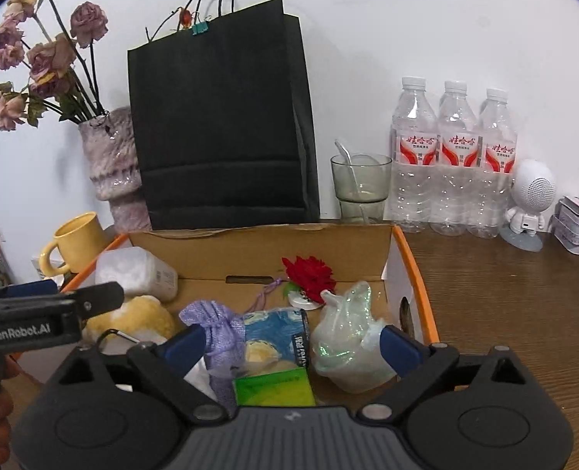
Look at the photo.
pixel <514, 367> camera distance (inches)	2.4
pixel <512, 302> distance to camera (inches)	9.6
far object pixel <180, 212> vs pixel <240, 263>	pixel <180, 212>
